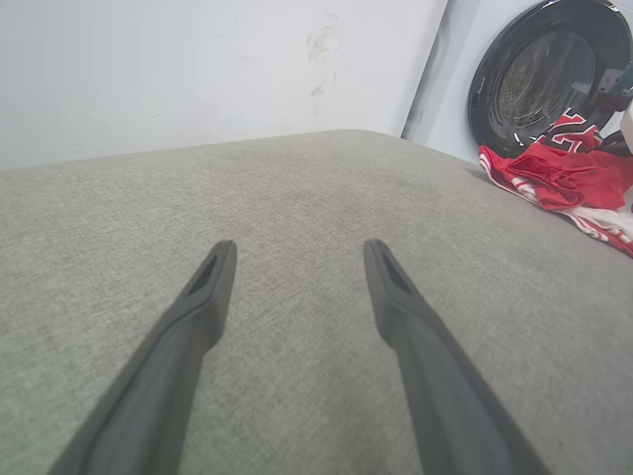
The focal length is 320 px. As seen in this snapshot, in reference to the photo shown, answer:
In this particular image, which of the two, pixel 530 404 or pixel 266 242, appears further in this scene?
pixel 266 242

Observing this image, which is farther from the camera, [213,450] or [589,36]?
[589,36]

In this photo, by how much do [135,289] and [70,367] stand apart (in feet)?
0.133

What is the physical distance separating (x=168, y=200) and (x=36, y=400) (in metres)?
0.141

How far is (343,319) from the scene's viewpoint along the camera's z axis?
0.498 ft

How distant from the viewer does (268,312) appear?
14.5cm

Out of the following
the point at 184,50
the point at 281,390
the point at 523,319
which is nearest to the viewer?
the point at 281,390

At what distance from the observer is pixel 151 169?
0.258 meters

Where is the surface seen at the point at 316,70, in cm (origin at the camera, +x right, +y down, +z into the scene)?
(0.0, -36.0, 68.1)

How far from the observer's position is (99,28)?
0.374m

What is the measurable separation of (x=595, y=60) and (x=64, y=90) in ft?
3.645

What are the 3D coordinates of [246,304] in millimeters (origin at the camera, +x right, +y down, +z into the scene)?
(-32, 30, 147)

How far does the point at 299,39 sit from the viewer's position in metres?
0.610

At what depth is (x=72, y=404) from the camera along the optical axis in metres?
0.097

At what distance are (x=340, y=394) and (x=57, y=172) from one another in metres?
0.250

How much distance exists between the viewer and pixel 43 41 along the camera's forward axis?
0.340 meters

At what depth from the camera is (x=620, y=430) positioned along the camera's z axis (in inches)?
5.33
